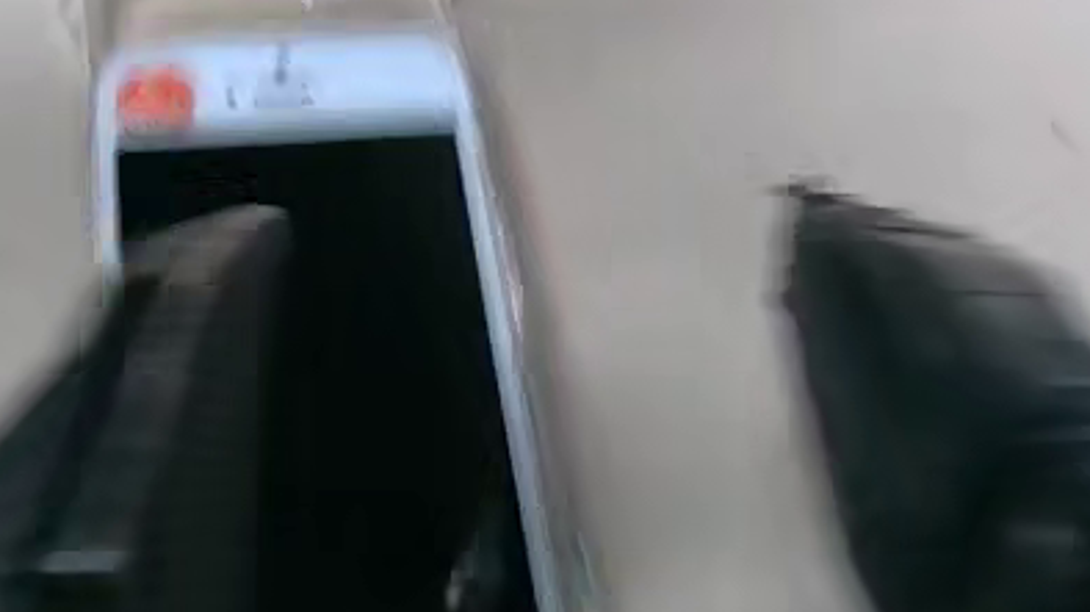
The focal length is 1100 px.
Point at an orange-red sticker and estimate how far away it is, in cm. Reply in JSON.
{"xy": [153, 98], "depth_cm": 16.2}
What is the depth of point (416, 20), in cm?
18.1
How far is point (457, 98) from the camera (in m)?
0.167
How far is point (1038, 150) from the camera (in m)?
0.184
